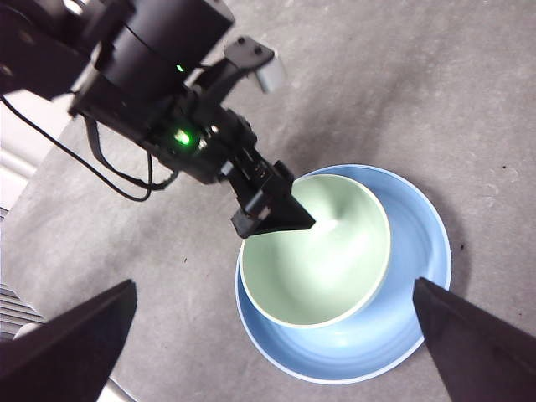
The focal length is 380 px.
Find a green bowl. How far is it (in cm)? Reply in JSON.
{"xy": [310, 278], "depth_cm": 36.3}
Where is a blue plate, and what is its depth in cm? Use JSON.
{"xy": [350, 351], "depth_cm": 31.6}
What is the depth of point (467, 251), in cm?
31.3
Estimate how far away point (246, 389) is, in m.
0.349
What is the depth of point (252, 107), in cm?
52.5
